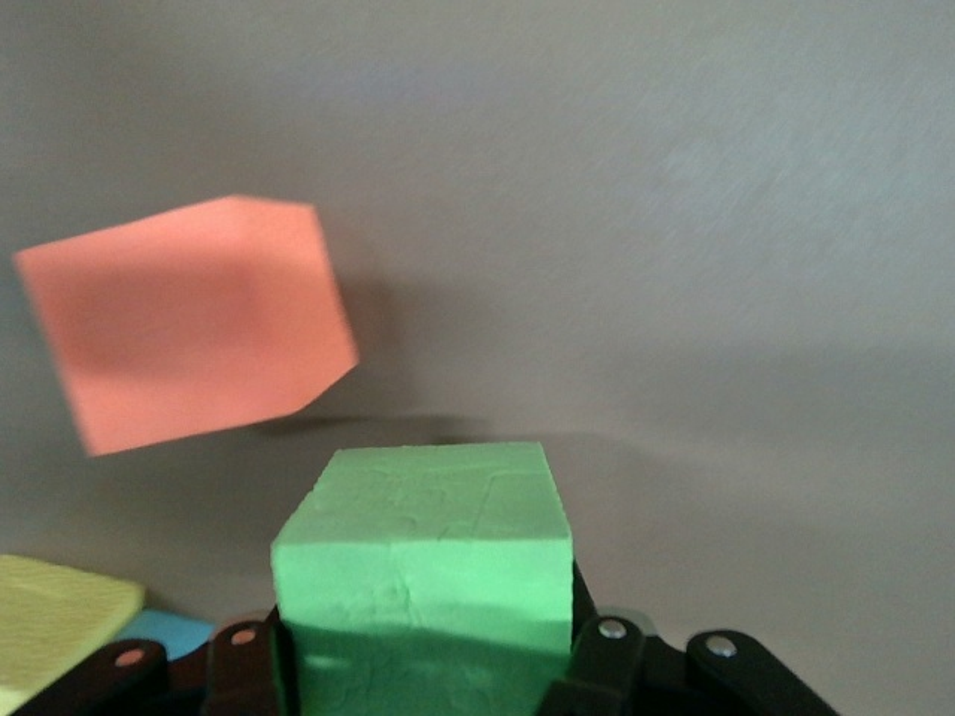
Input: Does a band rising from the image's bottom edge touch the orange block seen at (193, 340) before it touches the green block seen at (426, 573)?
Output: no
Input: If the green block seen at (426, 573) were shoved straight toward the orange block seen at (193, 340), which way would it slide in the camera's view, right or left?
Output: left
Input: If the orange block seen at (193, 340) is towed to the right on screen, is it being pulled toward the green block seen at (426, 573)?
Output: yes
